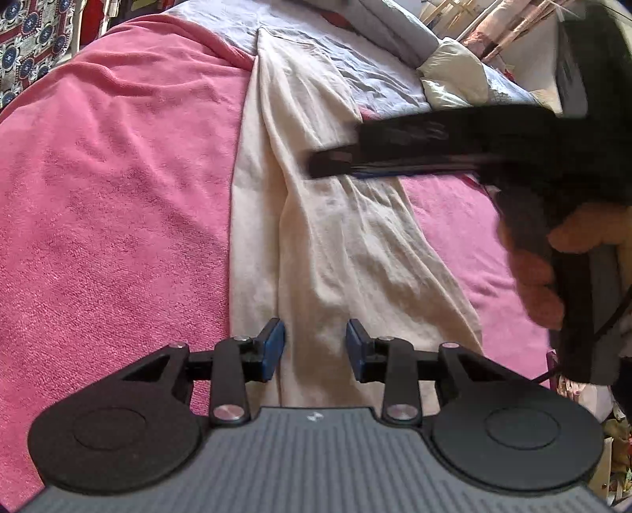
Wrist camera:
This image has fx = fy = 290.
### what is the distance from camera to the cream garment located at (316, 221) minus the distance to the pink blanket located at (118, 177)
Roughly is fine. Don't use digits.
six centimetres

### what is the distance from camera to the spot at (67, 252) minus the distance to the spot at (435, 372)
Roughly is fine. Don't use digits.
two centimetres

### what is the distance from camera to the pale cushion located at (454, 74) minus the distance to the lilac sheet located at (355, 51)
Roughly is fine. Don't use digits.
fifteen centimetres

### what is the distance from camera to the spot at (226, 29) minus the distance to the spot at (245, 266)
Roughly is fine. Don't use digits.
fifteen centimetres

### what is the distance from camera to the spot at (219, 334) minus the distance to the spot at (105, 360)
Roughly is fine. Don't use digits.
four centimetres

